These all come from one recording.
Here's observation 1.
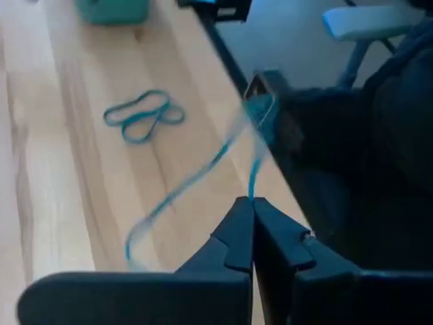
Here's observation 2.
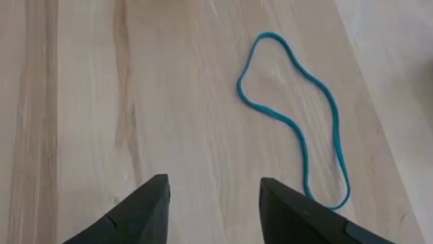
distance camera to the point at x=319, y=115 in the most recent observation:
0.249m
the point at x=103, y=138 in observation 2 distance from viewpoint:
0.193m
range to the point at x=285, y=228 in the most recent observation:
0.085m
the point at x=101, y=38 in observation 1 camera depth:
0.353m
